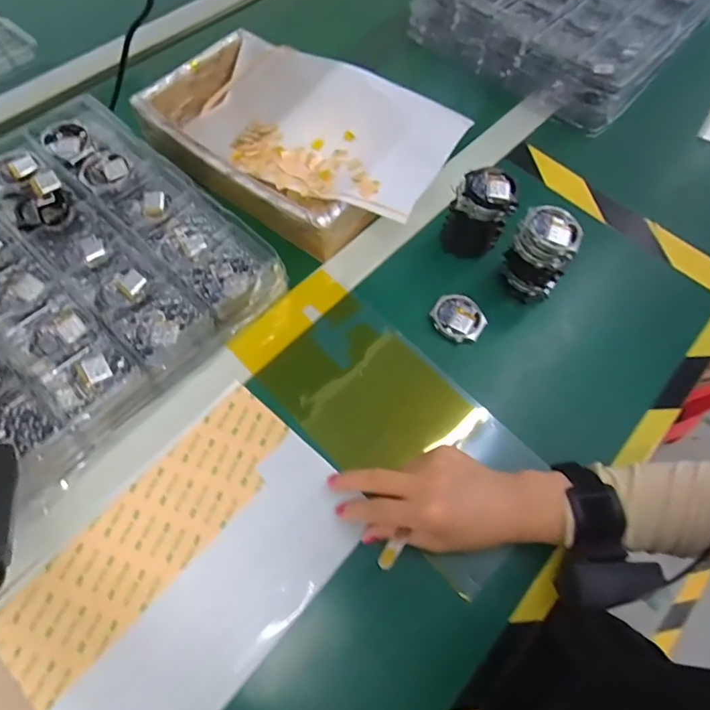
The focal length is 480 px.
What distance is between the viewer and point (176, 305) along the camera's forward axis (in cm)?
41.7

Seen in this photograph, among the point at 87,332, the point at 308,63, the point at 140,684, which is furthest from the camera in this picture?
the point at 308,63

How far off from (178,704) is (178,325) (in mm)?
279

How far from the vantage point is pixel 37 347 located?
0.40 m

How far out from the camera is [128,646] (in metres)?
0.34

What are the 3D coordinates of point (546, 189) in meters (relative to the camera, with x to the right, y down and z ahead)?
(0.222, -0.193, 0.556)

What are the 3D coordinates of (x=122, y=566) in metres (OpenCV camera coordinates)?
(-0.174, 0.159, 0.359)

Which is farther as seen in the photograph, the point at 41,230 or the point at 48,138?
the point at 48,138

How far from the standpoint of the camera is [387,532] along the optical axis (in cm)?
35.9

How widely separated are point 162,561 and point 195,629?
0.06 meters

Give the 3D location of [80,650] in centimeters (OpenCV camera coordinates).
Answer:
(-19.2, 20.6, 33.6)

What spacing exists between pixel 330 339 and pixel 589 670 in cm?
37.4

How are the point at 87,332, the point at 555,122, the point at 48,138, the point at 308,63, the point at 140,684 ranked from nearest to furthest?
the point at 140,684
the point at 87,332
the point at 48,138
the point at 308,63
the point at 555,122

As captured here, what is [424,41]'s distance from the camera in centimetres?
65.0

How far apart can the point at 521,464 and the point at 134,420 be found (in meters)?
0.33

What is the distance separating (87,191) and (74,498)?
281mm

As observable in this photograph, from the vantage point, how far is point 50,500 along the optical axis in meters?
0.37

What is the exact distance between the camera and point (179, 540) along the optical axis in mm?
371

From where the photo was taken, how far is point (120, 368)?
39.2 cm

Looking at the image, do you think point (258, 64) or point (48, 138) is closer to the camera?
point (48, 138)

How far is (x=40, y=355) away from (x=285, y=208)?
244 millimetres

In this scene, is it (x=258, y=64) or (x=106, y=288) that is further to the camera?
(x=258, y=64)

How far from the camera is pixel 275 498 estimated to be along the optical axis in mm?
389
